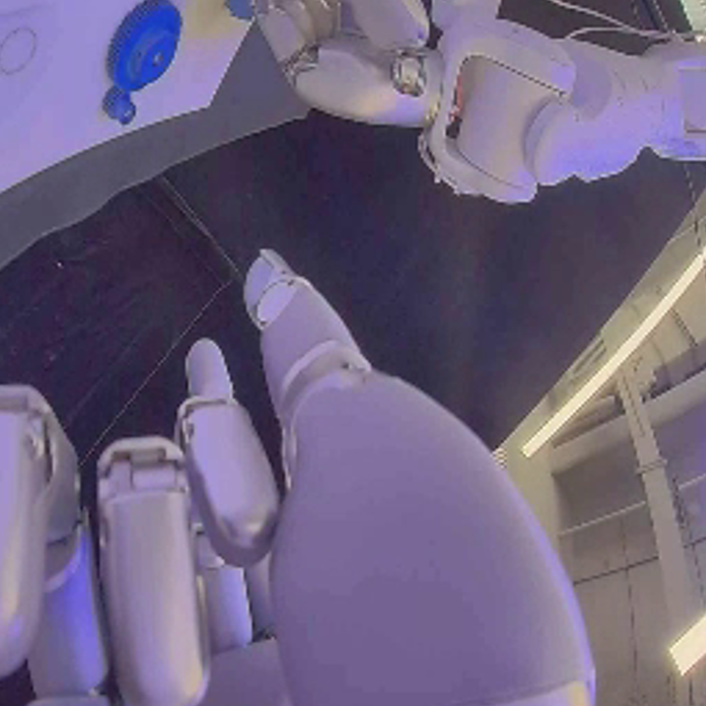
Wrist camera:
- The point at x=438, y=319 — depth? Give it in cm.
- 117.2 centimeters.
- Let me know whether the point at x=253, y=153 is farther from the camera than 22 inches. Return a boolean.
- True
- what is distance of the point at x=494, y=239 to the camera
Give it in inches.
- Looks like 41.9 inches.
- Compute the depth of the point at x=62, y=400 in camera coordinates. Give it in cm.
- Somewhere near 64.5 centimeters.
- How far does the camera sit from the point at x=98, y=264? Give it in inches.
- Roughly 29.5 inches.
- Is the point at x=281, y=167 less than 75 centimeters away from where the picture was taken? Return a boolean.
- False
